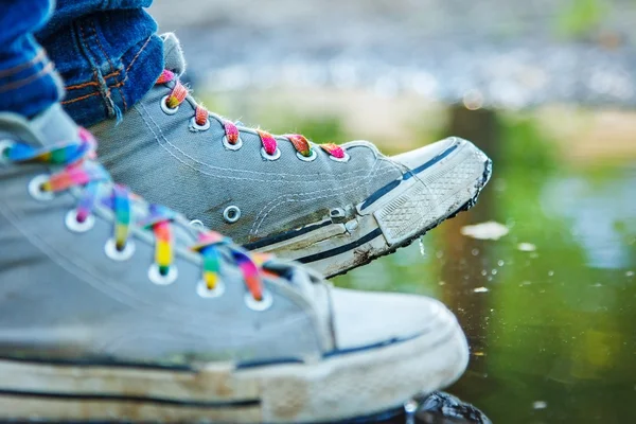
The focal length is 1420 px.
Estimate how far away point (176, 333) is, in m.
0.61
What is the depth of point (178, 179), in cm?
76.9
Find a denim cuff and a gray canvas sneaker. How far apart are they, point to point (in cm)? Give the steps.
Denim cuff: at (106, 63), depth ≈ 75.2 cm
Gray canvas sneaker: at (285, 178), depth ≈ 79.7 cm
Difference across the image ≈ 11.2 cm
Depth difference = 79.7 - 75.2 = 4.5 cm
Total distance = sqrt(difference across the image^2 + depth difference^2) = sqrt(11.2^2 + 4.5^2) = 12.1 cm
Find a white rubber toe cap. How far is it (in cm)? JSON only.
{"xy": [387, 318], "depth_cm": 61.7}
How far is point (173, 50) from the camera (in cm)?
81.2
